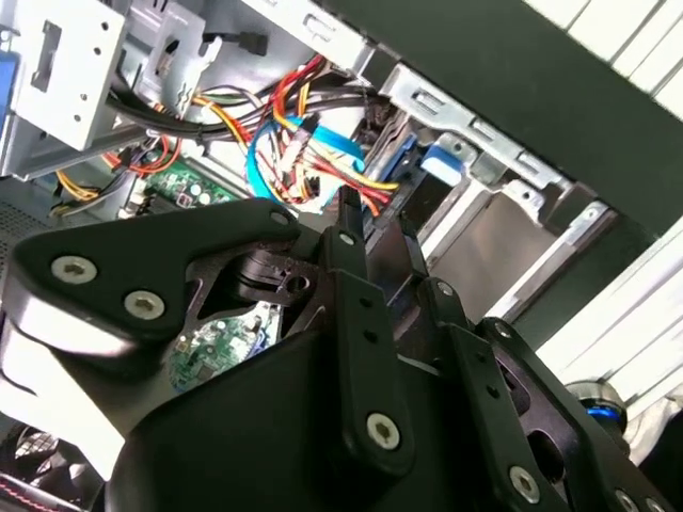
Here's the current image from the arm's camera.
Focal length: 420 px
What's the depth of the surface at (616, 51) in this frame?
around 28.5 cm

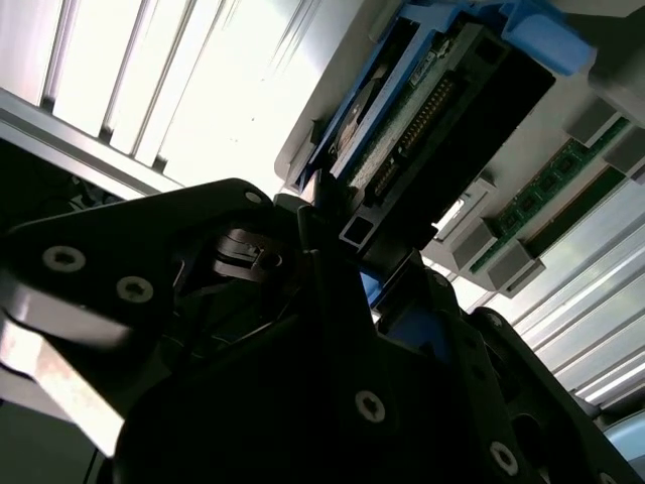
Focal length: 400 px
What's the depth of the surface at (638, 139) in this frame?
around 24.2 cm

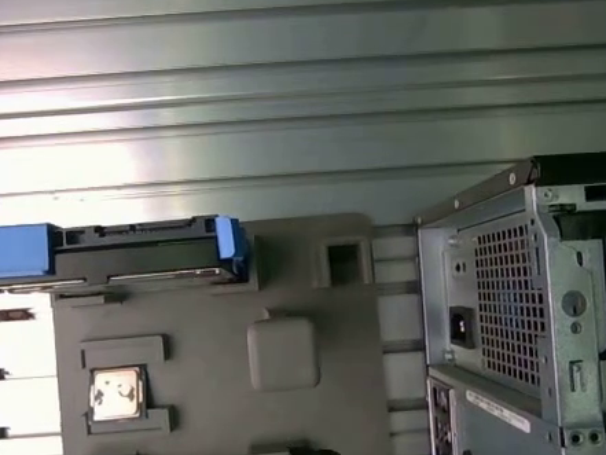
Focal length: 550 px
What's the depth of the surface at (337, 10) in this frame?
around 39.5 cm

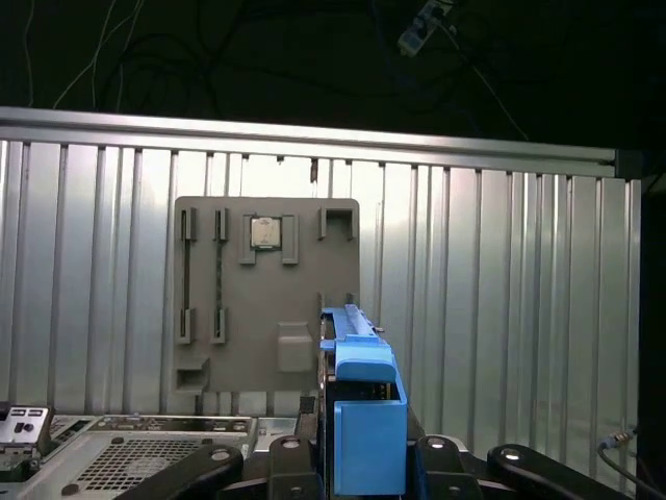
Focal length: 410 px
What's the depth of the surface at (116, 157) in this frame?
around 45.9 cm

